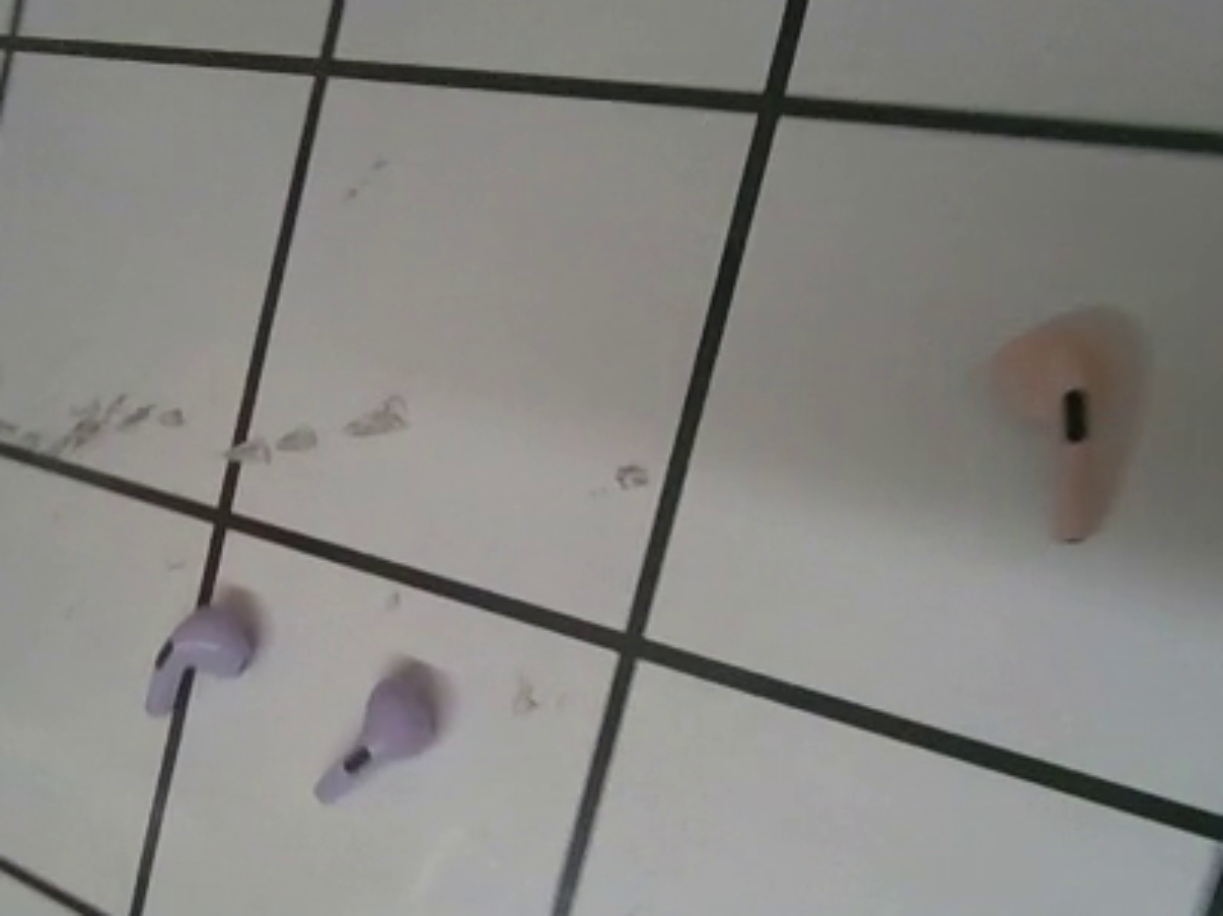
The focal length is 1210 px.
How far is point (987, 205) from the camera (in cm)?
19.6
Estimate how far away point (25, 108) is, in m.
0.301
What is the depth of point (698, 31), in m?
0.220
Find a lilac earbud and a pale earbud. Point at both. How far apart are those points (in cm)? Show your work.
Lilac earbud: pixel (211, 640), depth: about 25.8 cm
Pale earbud: pixel (1057, 378), depth: about 18.6 cm
Gap in the image plane: about 15.3 cm
Depth gap = 25.8 - 18.6 = 7.2 cm
Straight-line distance = sqrt(gap in the image plane^2 + depth gap^2) = sqrt(15.3^2 + 7.2^2) = 16.9 cm
